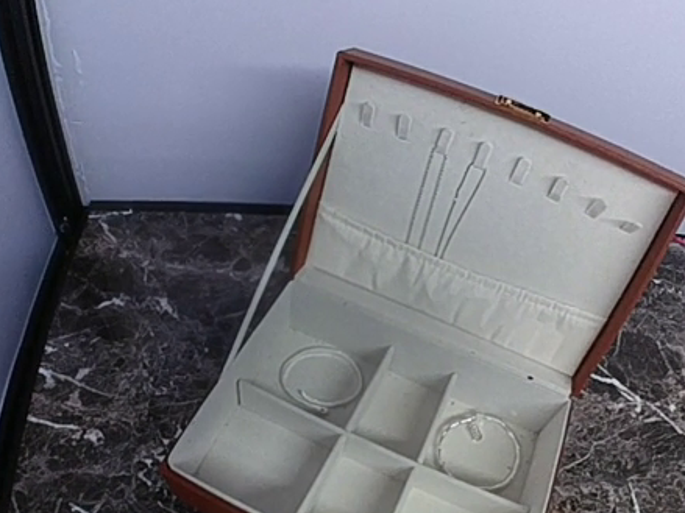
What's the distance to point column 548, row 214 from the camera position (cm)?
The camera is 32.1 cm from point column 548, row 214.
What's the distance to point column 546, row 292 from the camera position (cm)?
The camera is 34.3 cm from point column 546, row 292.
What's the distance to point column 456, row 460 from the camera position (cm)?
The camera is 36.6 cm from point column 456, row 460.
